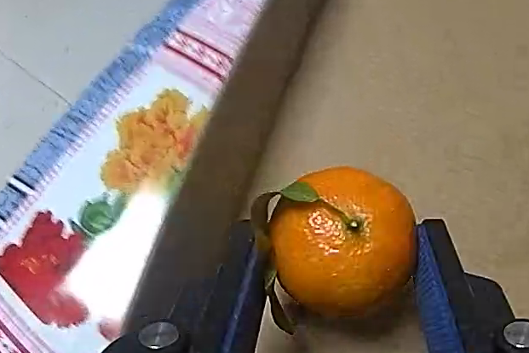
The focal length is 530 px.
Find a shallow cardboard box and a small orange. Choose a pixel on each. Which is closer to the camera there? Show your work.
Shallow cardboard box: pixel (434, 15), depth ≈ 19.7 cm
Small orange: pixel (344, 262), depth ≈ 10.3 cm
Depths: 10.3 < 19.7
Closer to the camera: small orange
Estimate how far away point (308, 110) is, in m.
0.174
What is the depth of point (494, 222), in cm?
15.8
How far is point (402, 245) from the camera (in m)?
0.108
